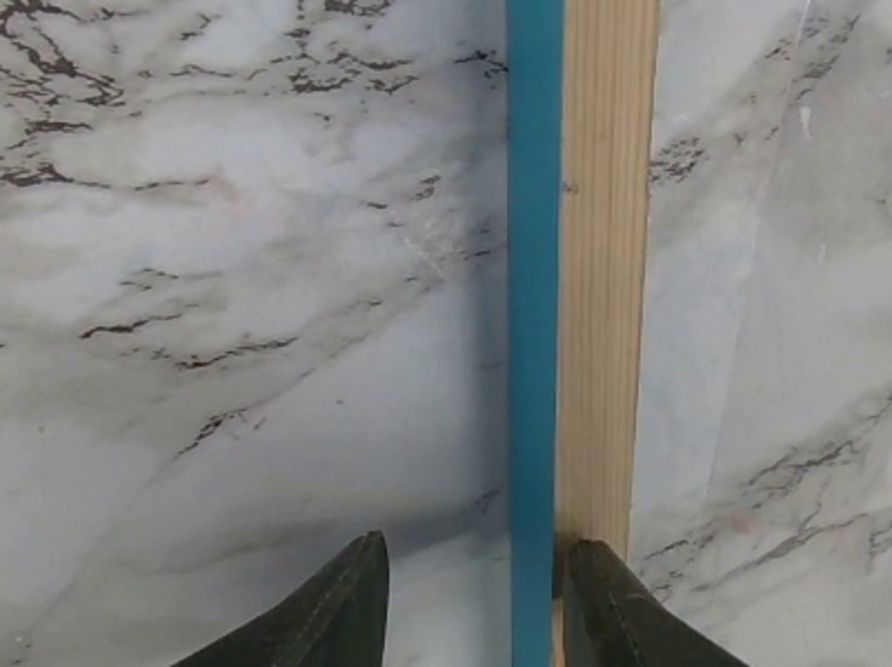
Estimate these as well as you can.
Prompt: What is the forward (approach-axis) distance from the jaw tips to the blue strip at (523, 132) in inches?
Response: 1.5 inches

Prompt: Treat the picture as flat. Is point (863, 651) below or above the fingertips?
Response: below

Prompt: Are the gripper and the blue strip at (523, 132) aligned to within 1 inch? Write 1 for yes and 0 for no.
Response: 0

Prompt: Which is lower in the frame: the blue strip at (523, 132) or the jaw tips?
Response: the jaw tips

